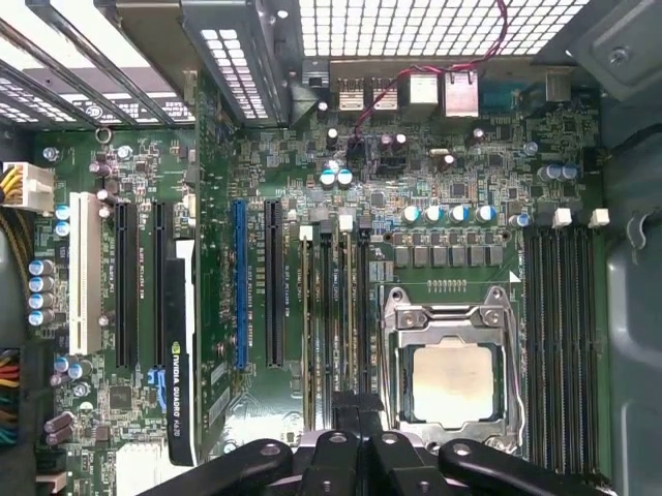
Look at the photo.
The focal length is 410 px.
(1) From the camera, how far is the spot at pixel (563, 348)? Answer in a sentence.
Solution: The camera is separated from the spot at pixel (563, 348) by 22.7 cm.
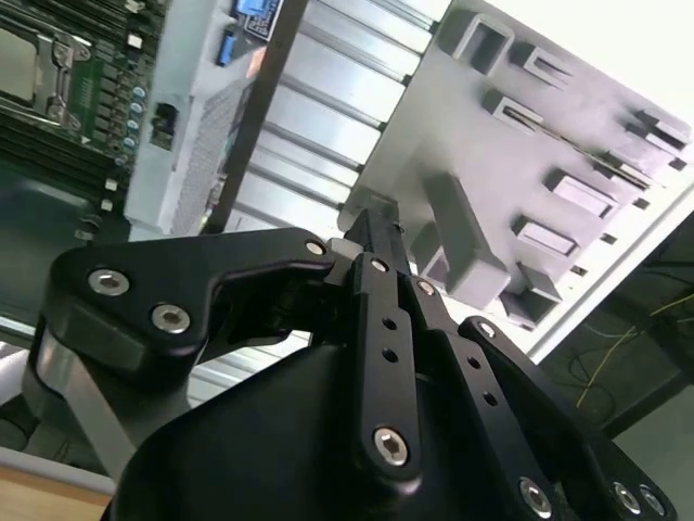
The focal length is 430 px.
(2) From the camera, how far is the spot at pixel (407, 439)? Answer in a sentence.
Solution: The camera is separated from the spot at pixel (407, 439) by 6.8 cm.
